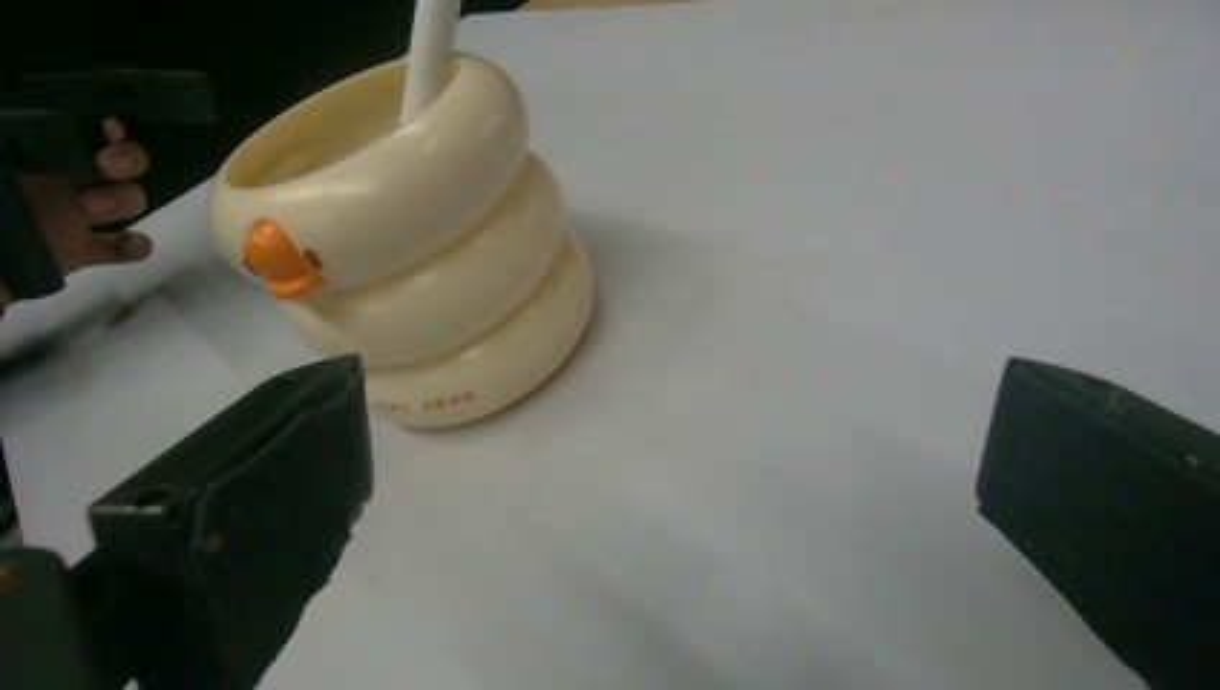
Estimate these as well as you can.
<question>Horizontal centring check: should the small orange beak move left or right, with the camera held still?</question>
<answer>right</answer>
<question>If the holder at (410, 245) marks the destination, how far should the small orange beak at (280, 260) travel left/right, up/down and forward/back as the camera sees it? Report lengths in cm. Count right and up and forward as positive.</question>
<answer>(3.1, 0.5, 0.7)</answer>
